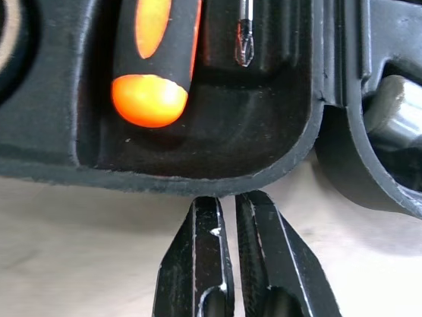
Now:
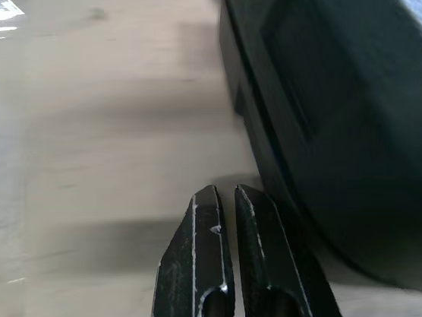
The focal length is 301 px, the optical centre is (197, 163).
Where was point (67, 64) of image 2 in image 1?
out of view
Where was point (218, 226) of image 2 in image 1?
on the gripper
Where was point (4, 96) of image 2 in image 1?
out of view
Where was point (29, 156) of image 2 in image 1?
out of view
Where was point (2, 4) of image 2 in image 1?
out of view
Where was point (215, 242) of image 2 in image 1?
on the gripper
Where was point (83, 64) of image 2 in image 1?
out of view
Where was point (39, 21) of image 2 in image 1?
out of view
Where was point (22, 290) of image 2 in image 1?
out of view
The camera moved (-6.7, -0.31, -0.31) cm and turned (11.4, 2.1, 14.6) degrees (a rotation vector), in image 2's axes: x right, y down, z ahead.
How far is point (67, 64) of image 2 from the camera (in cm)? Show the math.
Same point in image 1: out of view, so can't triangulate
Estimated depth ~ 11.7 cm
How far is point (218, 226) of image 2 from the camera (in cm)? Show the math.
Same point in image 1: it moves with the camera, so can't triangulate
Estimated depth ~ 7.3 cm
